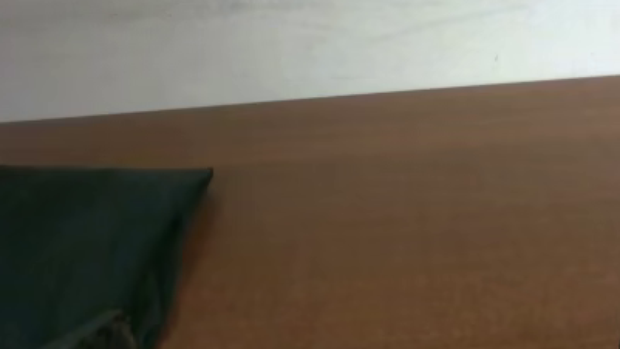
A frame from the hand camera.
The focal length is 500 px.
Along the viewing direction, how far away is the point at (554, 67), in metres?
0.575 metres
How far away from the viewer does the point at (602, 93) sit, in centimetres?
53.2 centimetres
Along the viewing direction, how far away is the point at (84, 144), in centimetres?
60.7 centimetres
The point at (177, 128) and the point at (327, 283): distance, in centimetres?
32.8 centimetres
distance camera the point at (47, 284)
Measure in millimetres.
359 millimetres
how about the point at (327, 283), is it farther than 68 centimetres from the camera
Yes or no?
No
